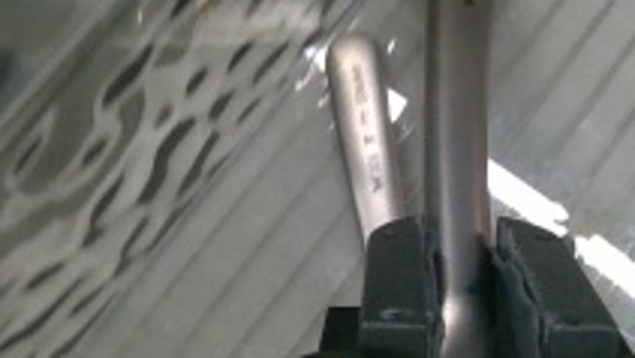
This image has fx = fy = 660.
the spot at pixel (413,203) observed depth: 15.2 cm.
the spot at pixel (591,326) depth estimate: 6.9 cm.
the spot at pixel (326,100) distance to camera: 15.7 cm.
